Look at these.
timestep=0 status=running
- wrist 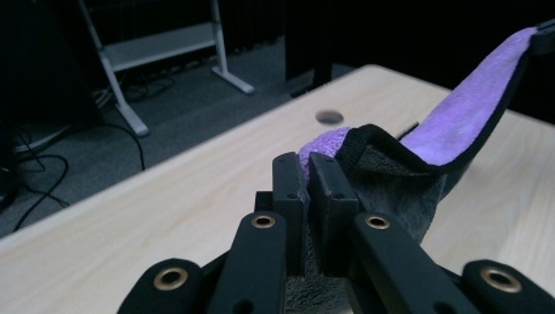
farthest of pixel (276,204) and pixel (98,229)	pixel (98,229)
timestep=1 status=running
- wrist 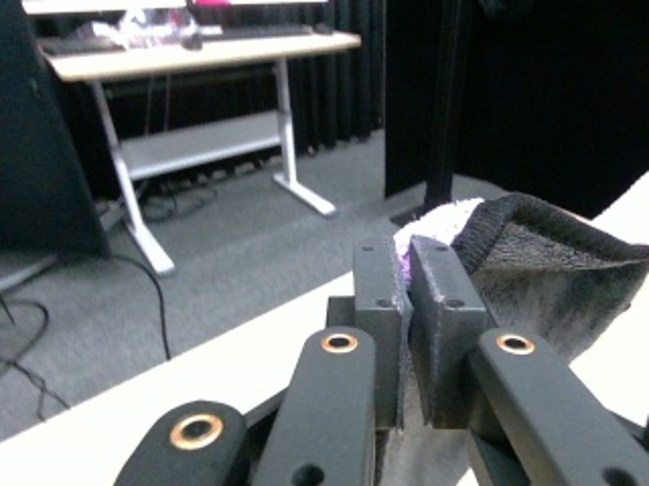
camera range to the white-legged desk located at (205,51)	1649 mm
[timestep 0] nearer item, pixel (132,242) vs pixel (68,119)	pixel (132,242)
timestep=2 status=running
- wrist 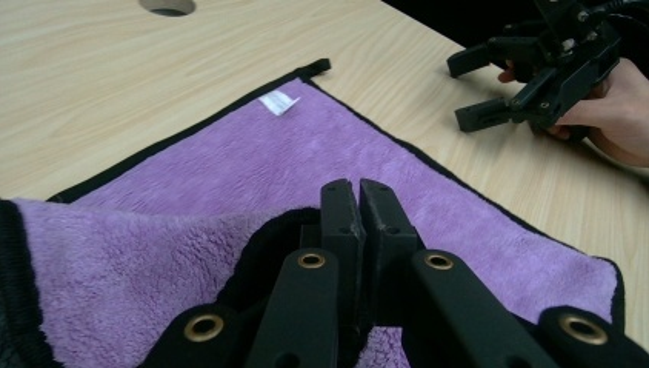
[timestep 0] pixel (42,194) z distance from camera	1330 mm
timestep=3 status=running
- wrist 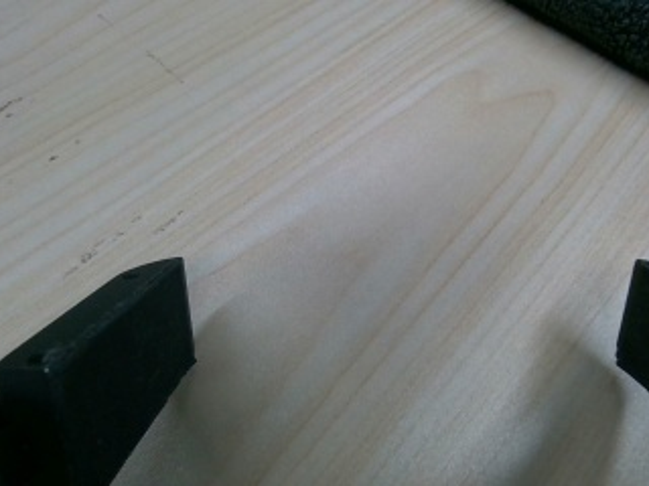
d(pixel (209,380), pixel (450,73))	112 mm
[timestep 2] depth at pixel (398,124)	289 mm
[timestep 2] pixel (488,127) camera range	290 mm
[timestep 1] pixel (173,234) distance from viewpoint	2018 mm
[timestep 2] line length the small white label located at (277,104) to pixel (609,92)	278 mm
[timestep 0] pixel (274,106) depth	1873 mm
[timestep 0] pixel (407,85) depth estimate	587 mm
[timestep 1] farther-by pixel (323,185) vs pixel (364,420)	2328 mm
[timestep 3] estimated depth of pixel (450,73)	135 mm
